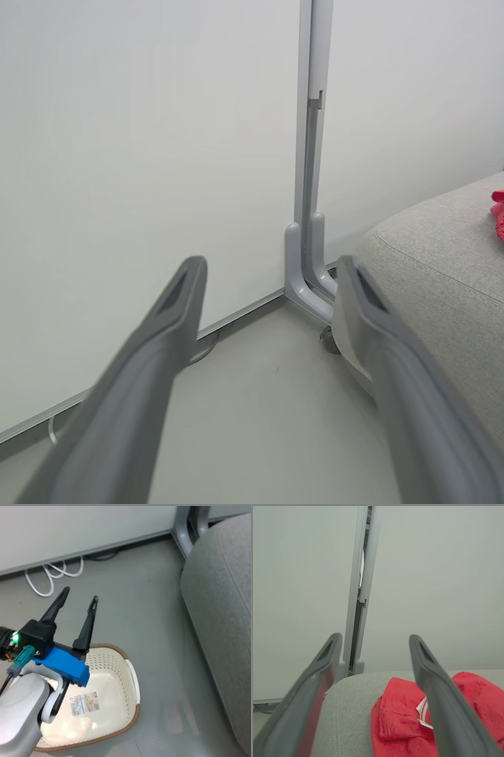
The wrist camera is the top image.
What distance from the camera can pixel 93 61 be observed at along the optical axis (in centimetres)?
41.3

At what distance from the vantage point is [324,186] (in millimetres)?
742

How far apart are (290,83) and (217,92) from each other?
0.476ft

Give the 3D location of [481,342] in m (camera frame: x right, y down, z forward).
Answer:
(0.250, 0.099, 0.351)

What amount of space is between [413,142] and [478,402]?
706 mm

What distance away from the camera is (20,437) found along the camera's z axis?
61.9 cm

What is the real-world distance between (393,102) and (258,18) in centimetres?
40.2

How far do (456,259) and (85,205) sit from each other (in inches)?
19.19

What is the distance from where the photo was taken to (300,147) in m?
0.654

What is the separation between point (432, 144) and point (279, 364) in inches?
29.03

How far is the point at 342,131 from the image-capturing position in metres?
0.703

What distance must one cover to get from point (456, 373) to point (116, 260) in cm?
48.6

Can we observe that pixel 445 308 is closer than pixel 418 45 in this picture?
Yes

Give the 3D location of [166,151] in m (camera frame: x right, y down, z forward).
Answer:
(-0.125, -0.148, 0.509)

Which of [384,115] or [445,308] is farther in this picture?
[384,115]

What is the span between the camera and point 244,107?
0.550 m

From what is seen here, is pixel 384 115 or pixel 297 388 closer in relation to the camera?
pixel 297 388

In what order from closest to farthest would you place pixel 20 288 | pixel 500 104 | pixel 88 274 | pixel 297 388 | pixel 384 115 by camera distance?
pixel 20 288 < pixel 88 274 < pixel 297 388 < pixel 384 115 < pixel 500 104

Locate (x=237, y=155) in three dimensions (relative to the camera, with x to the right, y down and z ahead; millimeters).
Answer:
(-25, -164, 581)

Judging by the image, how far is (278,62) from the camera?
55.1 centimetres

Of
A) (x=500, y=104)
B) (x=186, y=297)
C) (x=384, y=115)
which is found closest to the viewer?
(x=186, y=297)

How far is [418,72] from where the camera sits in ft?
2.480

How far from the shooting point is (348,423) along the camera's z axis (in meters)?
0.596
